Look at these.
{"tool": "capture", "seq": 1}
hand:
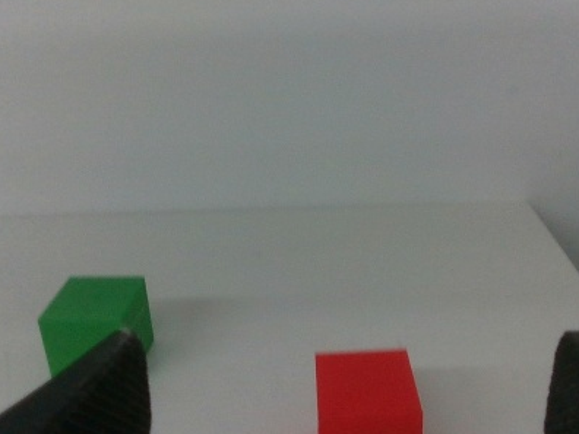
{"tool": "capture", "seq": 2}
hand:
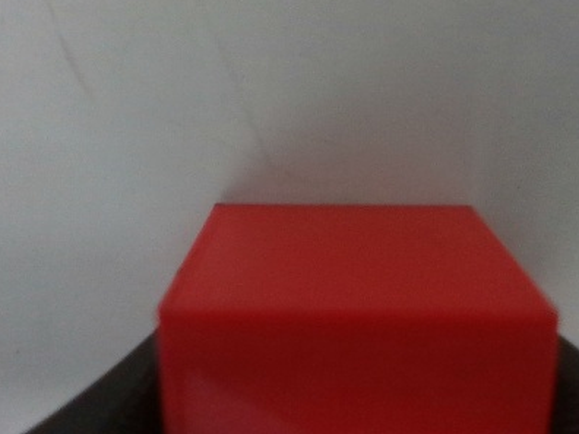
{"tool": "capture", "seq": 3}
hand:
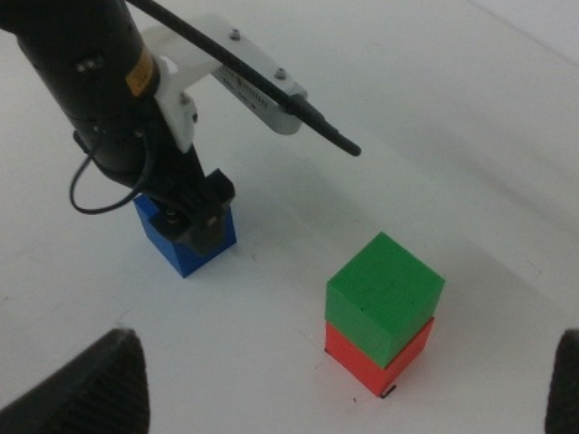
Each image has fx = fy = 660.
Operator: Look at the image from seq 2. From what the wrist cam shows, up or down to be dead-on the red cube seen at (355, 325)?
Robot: up
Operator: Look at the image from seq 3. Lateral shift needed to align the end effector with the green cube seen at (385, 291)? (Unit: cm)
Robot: right 3.3
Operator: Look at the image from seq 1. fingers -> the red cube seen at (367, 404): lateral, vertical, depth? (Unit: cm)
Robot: right 1.9; down 12.8; forward 16.4
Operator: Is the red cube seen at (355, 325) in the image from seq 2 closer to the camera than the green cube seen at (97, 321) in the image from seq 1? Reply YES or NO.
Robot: YES
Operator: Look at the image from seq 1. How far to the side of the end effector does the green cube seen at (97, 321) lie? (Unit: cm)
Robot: left 13.4
